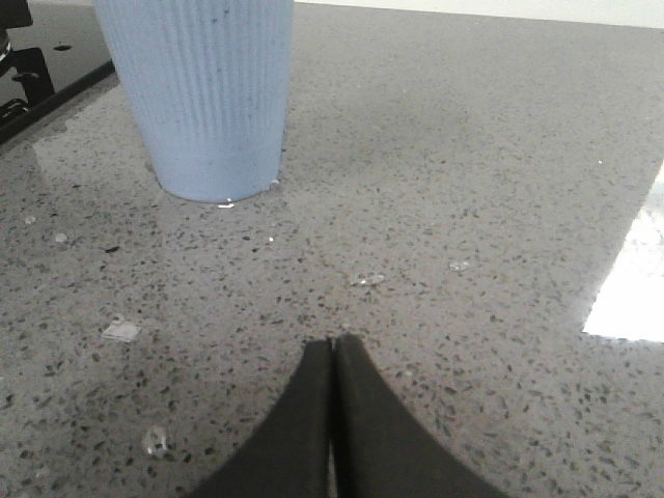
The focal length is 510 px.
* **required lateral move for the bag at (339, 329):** No bag in this image
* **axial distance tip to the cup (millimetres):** 94
